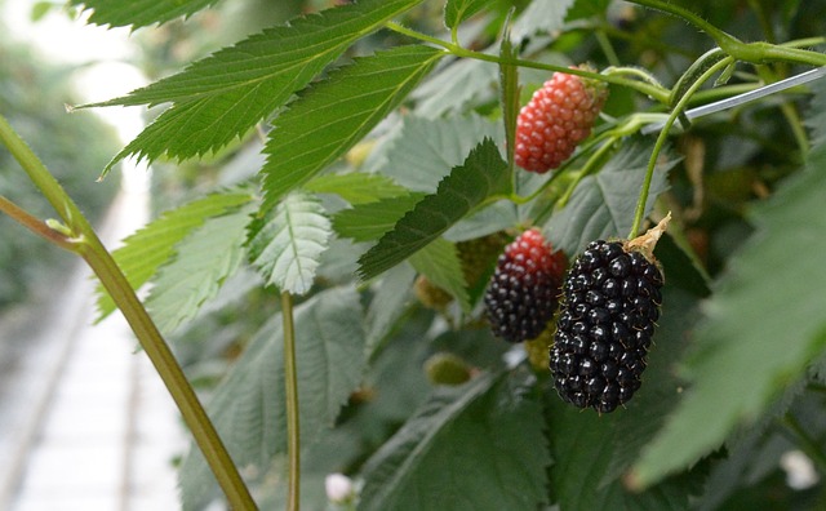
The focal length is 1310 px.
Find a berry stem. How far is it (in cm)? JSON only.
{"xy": [576, 71], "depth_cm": 28.3}
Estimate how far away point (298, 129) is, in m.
0.272
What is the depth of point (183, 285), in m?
0.316
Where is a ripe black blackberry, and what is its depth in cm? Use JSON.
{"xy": [608, 323], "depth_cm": 24.8}
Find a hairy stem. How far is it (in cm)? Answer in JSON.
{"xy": [665, 137], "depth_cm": 26.4}
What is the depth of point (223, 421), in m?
0.379
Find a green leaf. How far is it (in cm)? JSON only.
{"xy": [340, 115], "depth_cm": 27.4}
